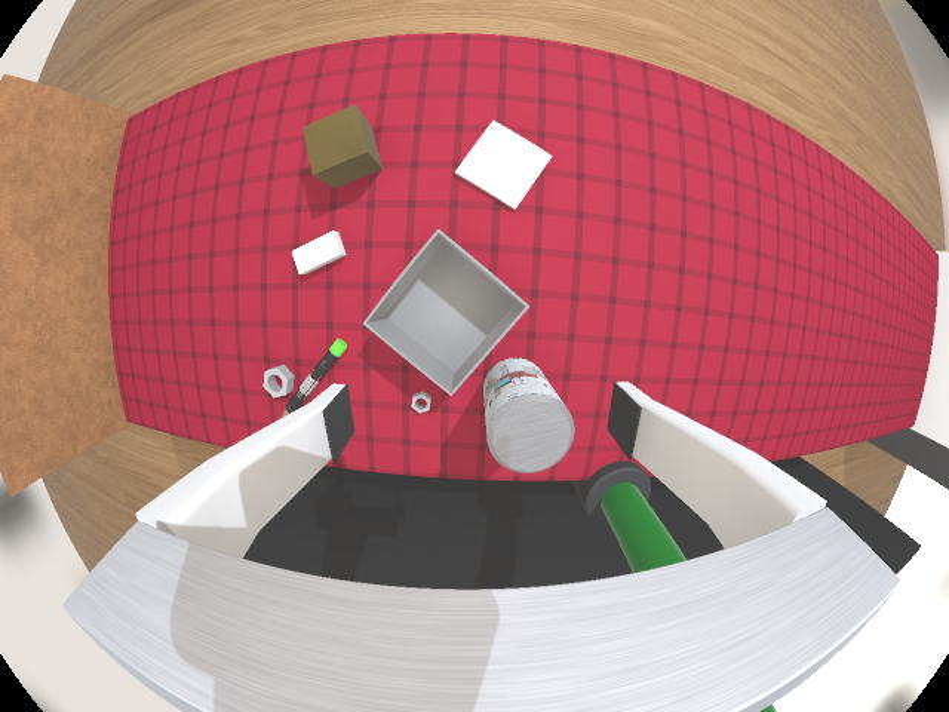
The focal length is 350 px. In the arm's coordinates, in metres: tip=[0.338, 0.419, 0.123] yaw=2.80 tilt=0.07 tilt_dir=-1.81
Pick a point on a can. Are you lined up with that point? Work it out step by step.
Can: pixel (525, 417)
Spot straight below the gripper: (477, 330)
Error right in the image ≈ 0.034 m
Error up in the image ≈ -0.044 m
Image right, in the arm's axes = (cos(yaw), sin(yaw)) = (cos(2.80), sin(2.80)) = (-0.942, 0.335)
Image up, in the arm's axes = (-sin(yaw), cos(yaw)) = (-0.335, -0.942)
Move = error right * image right + error up * image up = 0.034 * (-0.942, 0.335) + (-0.044) * (-0.335, -0.942) = (-0.017, 0.053) m
Goal = tip + move = (0.338, 0.419) + (-0.017, 0.053) = (0.321, 0.472) m
Length of the move = sqrt((-0.017)^2 + 0.053^2) = 0.056 m
Lined up (within 0.02 m)? 0.056 >= 0.02, so no
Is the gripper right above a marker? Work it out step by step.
Marker: pixel (315, 377)
Spot straight below the gripper: (477, 330)
Error right in the image ≈ -0.175 m
Error up in the image ≈ -0.047 m
Image right, in the arm's axes = (cos(yaw), sin(yaw)) = (cos(2.80), sin(2.80)) = (-0.942, 0.335)
Image up, in the arm's axes = (-sin(yaw), cos(yaw)) = (-0.335, -0.942)
Move = error right * image right + error up * image up = -0.175 * (-0.942, 0.335) + (-0.047) * (-0.335, -0.942) = (0.181, -0.014) m
Goal = tip + move = (0.338, 0.419) + (0.181, -0.014) = (0.519, 0.405) m
Length of the move = sqrt(0.181^2 + (-0.014)^2) = 0.182 m
Lined up (within 0.02 m)? 0.182 >= 0.02, so no
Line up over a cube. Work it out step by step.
Cube: pixel (341, 147)
Spot straight below the gripper: (477, 330)
Error right in the image ≈ -0.123 m
Error up in the image ≈ 0.178 m
Image right, in the arm's axes = (cos(yaw), sin(yaw)) = (cos(2.80), sin(2.80)) = (-0.942, 0.335)
Image up, in the arm's axes = (-sin(yaw), cos(yaw)) = (-0.335, -0.942)
Move = error right * image right + error up * image up = -0.123 * (-0.942, 0.335) + 0.178 * (-0.335, -0.942) = (0.056, -0.209) m
Goal = tip + move = (0.338, 0.419) + (0.056, -0.209) = (0.394, 0.210) m
Length of the move = sqrt(0.056^2 + (-0.209)^2) = 0.216 m
Lined up to begin with (within 0.02 m)? 0.216 >= 0.02, so no
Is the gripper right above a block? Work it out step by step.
Block: pixel (319, 252)
Spot straight below the gripper: (477, 330)
Error right in the image ≈ -0.160 m
Error up in the image ≈ 0.084 m
Image right, in the arm's axes = (cos(yaw), sin(yaw)) = (cos(2.80), sin(2.80)) = (-0.942, 0.335)
Image up, in the arm's axes = (-sin(yaw), cos(yaw)) = (-0.335, -0.942)
Move = error right * image right + error up * image up = -0.160 * (-0.942, 0.335) + 0.084 * (-0.335, -0.942) = (0.123, -0.133) m
Goal = tip + move = (0.338, 0.419) + (0.123, -0.133) = (0.461, 0.286) m
Length of the move = sqrt(0.123^2 + (-0.133)^2) = 0.181 m
Lined up (within 0.02 m)? 0.181 >= 0.02, so no
